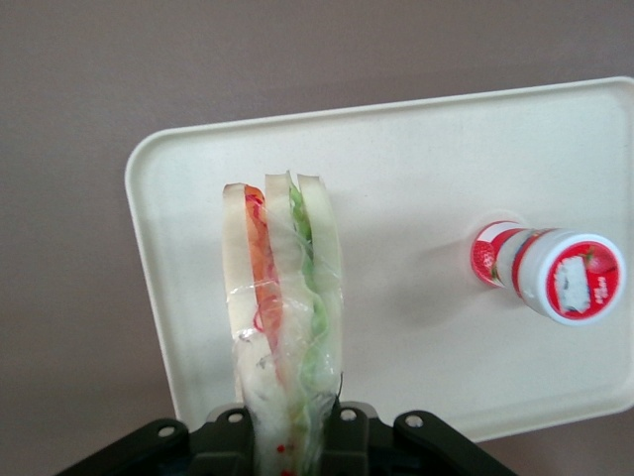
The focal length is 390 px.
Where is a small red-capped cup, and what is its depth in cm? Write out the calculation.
Location: (567, 273)
Endpoints: (540, 313), (554, 229)
Size in pixels = sqrt((554 - 540)^2 + (313 - 229)^2) = 85 px
Real size ≈ 4.9 cm
Distance = focal length * real size / size in pixels = 390 * 4.9 / 85 = 22.5 cm
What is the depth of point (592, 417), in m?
0.320
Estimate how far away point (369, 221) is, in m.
0.276
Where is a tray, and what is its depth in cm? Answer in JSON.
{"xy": [417, 173], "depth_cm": 27.4}
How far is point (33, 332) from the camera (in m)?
0.265
